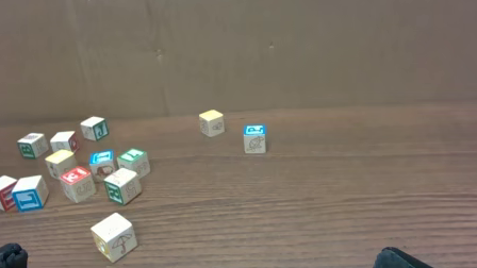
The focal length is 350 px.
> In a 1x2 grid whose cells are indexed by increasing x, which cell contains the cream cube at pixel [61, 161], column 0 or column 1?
Column 0
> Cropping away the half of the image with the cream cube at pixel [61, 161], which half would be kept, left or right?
Right
